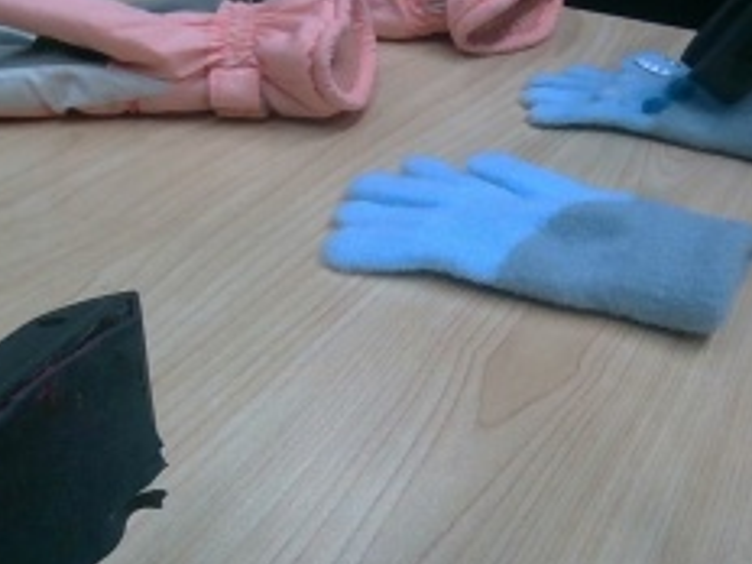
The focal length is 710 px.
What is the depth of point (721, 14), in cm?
30.4
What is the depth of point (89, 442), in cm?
7.7
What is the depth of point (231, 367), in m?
0.188
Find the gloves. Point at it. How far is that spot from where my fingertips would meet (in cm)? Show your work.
Where the fingertips would meet: at (488, 345), depth ~ 11.4 cm
Gloves: at (542, 235), depth ~ 22.2 cm
Ahead = object depth - fingertip depth = 22.2 - 11.4 = 10.8 cm
Right of the fingertips ~ 2.7 cm
Down from the fingertips ~ -2.8 cm
Straight-line distance = sqrt(ahead**2 + right**2 + down**2) = sqrt(10.8**2 + 2.7**2 + (-2.8)**2) = 11.5 cm
